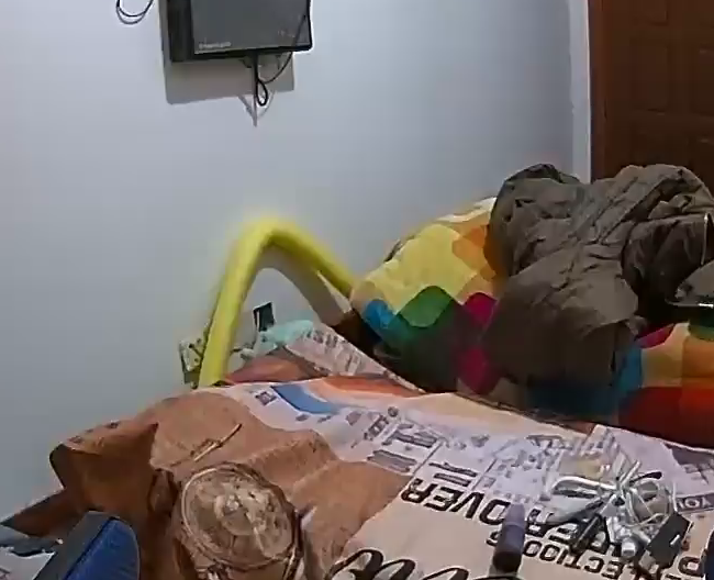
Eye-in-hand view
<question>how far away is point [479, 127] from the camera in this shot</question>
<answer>Close to 2.53 meters.</answer>
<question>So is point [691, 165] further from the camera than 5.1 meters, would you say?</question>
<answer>no</answer>
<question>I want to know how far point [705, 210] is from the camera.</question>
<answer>It's roughly 0.92 meters from the lens.</answer>
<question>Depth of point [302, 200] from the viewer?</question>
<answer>Looks like 1.89 meters.</answer>
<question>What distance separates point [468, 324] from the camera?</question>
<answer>1.09 meters from the camera.</answer>
